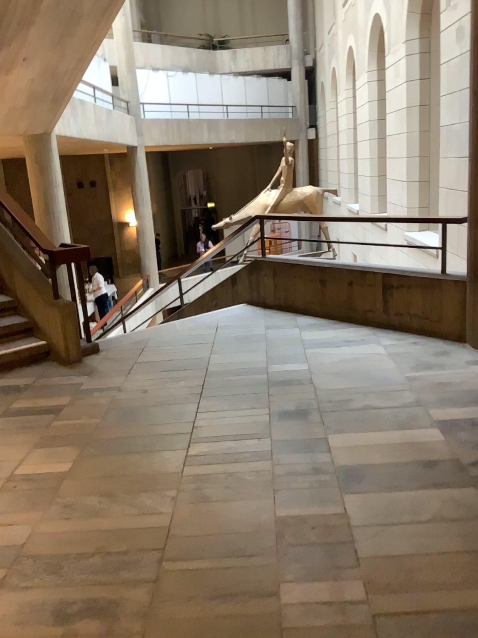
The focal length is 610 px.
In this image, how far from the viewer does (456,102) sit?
15.0 feet

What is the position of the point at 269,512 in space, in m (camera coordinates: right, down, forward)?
(0.13, 0.83, 2.61)

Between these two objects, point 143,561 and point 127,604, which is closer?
point 127,604

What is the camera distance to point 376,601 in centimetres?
206

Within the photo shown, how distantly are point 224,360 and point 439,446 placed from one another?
1.88 meters

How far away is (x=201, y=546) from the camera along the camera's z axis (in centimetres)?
241

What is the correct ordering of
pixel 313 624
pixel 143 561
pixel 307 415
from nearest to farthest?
pixel 313 624 → pixel 143 561 → pixel 307 415

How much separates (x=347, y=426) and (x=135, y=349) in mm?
2185

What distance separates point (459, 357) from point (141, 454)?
2343 mm

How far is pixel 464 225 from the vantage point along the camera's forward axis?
172 inches

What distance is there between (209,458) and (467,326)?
2343mm

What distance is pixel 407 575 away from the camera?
2.17m

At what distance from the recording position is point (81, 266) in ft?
16.3

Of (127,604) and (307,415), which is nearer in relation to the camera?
(127,604)

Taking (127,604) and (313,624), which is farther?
(127,604)

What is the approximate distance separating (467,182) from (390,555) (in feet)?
9.36

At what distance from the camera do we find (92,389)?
4144 millimetres

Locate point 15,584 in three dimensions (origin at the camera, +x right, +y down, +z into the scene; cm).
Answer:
(-83, 98, 226)

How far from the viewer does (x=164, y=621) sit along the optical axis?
2.04 m

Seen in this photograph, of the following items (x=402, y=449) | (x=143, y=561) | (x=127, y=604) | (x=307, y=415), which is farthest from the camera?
(x=307, y=415)

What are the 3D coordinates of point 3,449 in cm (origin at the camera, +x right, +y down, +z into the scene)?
(-129, 71, 334)

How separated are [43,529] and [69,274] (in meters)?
2.66

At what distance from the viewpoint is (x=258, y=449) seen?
3.18 meters
